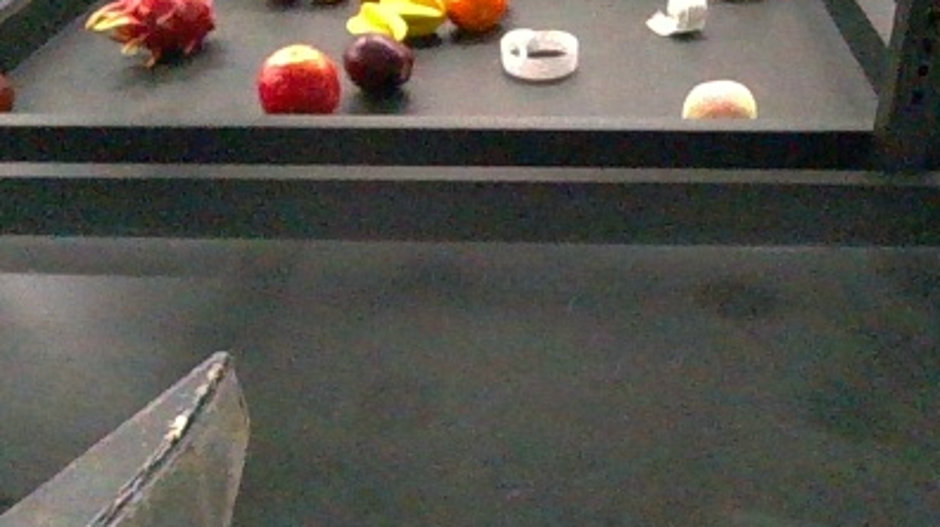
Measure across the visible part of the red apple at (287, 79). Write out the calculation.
Physical size: about 8.9 cm
Opposite edges: (259, 79), (338, 79)
Apparent size = 338 - 259 = 79 px
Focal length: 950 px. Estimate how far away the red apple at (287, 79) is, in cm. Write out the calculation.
Depth = focal length * physical size / apparent size = 950 * 8.9 / 79 = 107.0 cm
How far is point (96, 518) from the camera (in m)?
0.074
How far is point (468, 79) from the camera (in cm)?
121.1
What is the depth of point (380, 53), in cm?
115.2
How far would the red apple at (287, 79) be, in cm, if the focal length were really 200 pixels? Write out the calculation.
Depth = focal length * physical size / apparent size = 200 * 8.9 / 79 = 22.5 cm
